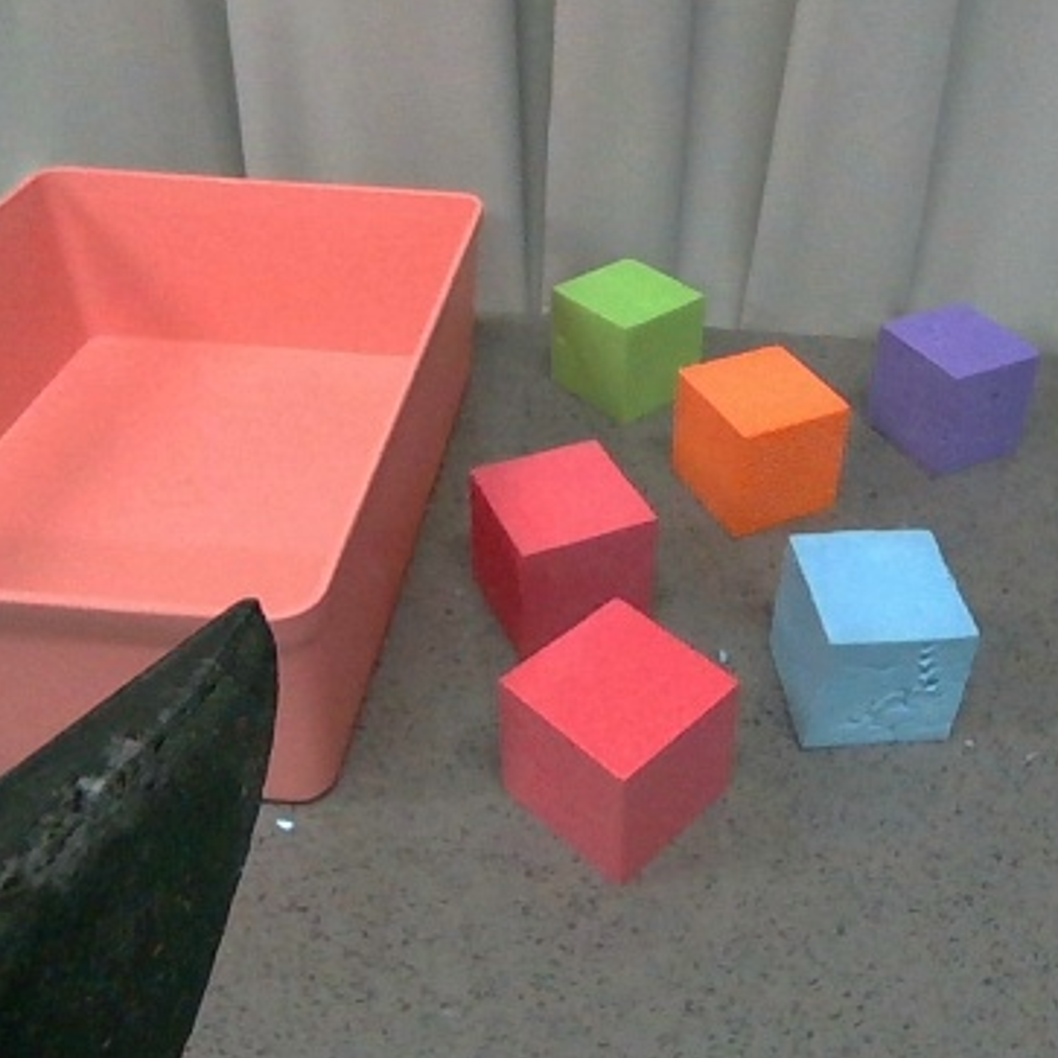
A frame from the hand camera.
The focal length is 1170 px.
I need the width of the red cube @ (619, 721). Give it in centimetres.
about 7.8 centimetres
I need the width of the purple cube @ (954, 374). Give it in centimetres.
about 8.1 centimetres
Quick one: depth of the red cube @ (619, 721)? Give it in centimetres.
about 38.2 centimetres
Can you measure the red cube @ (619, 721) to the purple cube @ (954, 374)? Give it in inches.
about 11.2 inches
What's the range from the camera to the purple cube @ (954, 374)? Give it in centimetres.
about 58.0 centimetres
